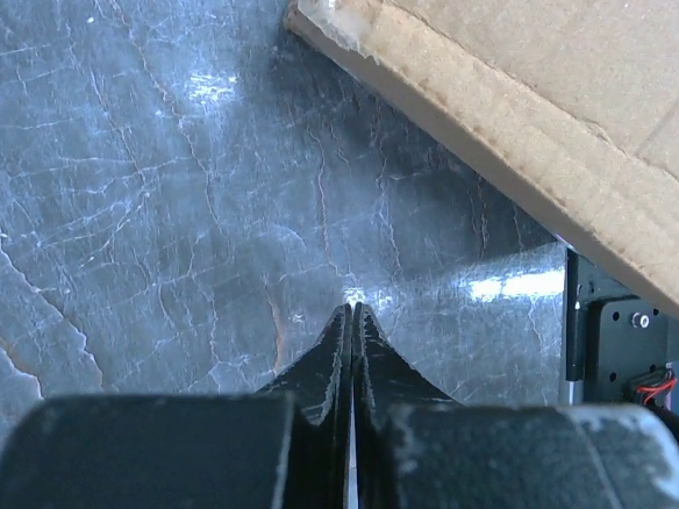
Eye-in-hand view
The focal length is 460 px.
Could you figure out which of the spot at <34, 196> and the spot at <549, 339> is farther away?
The spot at <549, 339>
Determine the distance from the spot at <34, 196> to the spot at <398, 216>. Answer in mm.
154mm
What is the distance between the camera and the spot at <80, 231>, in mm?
179mm
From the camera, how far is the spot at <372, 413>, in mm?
70mm
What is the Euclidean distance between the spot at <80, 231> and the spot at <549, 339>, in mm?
256mm
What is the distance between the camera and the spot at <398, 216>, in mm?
230mm
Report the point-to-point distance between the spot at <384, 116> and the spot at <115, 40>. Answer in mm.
118mm
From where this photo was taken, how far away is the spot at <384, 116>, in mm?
224mm
